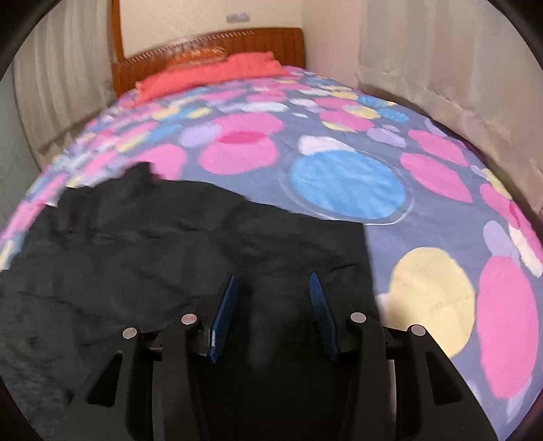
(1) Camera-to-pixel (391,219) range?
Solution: Somewhere near 19.3 cm.
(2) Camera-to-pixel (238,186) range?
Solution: Somewhere near 24.0 cm.
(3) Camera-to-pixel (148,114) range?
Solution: Somewhere near 59.1 cm.
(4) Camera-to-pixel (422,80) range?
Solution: Somewhere near 36.5 cm.
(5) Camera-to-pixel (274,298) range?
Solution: Somewhere near 12.1 cm.
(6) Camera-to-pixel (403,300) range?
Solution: Somewhere near 13.7 cm.
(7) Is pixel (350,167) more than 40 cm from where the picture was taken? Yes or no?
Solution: no
